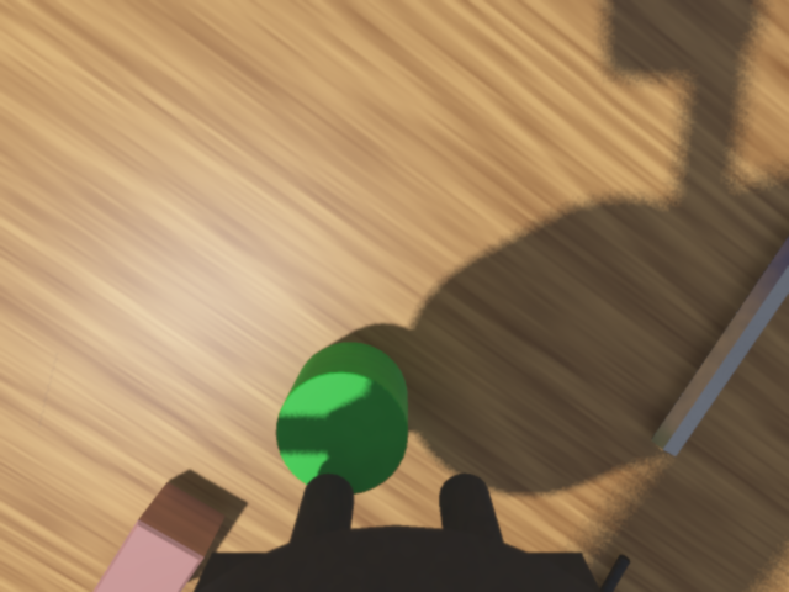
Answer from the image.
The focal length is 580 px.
Q: Could you estimate how far the driver bit @ (x=725, y=354) is from the fingertips of the gripper? Reply in plain English.
A: The gap from the gripper tips to the driver bit @ (x=725, y=354) is around 102 mm.
Q: How far is the fingertip position from the cylinder @ (x=345, y=417)? Reply in plain English.
A: Right now, the cylinder @ (x=345, y=417) is 24 mm from the gripper tips.
Q: What advance is still needed to bring the fingertips level with the block @ (x=163, y=545)? Reply in plain English.
A: The axial distance from the jaws to the block @ (x=163, y=545) is 11 mm.
Q: Determine the left-right offset of the block @ (x=163, y=545) from the fingertips. Reply in plain English.
A: The horizontal offset in the image from the tool tip to the block @ (x=163, y=545) is 66 mm to the left.
